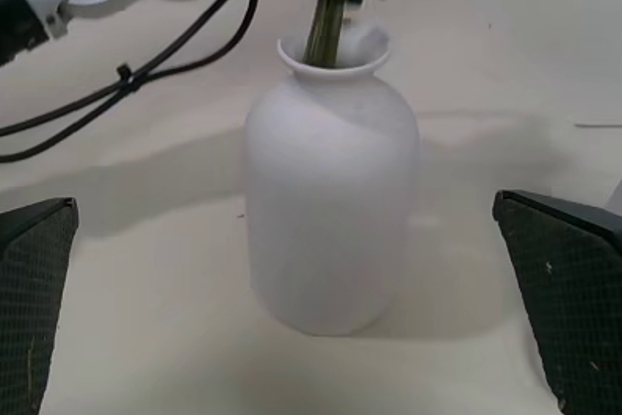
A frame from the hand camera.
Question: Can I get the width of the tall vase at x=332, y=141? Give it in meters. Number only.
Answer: 0.069

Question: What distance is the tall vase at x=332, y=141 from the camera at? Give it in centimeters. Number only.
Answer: 23.5

